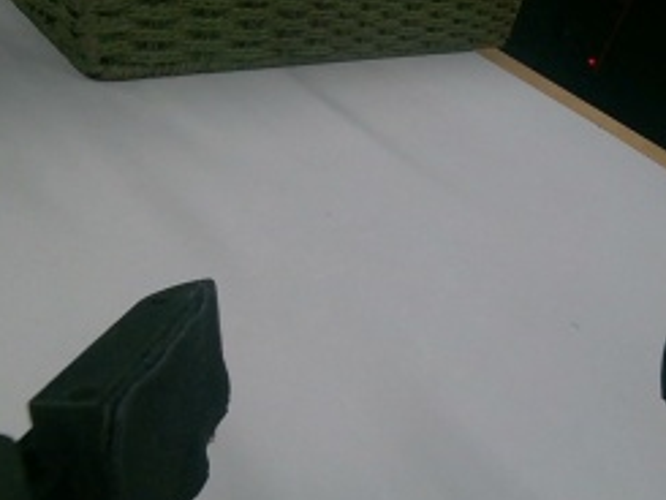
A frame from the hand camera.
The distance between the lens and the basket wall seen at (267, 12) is 36.2 cm.
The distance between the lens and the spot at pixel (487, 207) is 31.7 cm.
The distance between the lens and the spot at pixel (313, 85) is 38.3 cm.
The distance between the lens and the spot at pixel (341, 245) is 26.1 cm.
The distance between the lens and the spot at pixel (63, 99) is 30.3 cm.
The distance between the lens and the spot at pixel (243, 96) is 34.7 cm.
